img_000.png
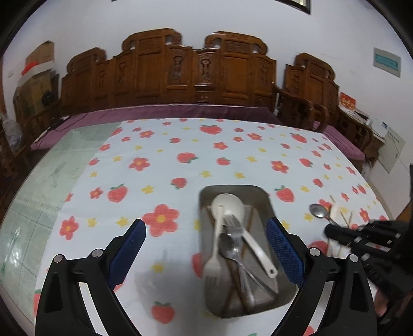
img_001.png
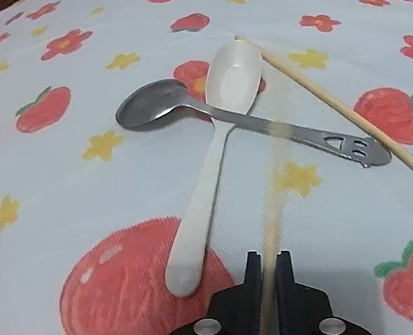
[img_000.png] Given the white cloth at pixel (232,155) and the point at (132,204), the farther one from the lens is the white cloth at pixel (232,155).
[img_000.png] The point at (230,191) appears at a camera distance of 11 inches.
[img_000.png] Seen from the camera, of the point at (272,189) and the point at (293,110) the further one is the point at (293,110).
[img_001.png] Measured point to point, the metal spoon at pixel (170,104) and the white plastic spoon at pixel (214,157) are 2 inches apart.
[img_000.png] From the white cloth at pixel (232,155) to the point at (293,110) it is 29 inches.
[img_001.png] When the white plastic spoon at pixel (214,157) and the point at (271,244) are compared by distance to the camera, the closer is the point at (271,244).
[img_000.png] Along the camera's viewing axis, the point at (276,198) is 13 inches out.
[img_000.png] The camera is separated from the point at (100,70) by 37 inches.
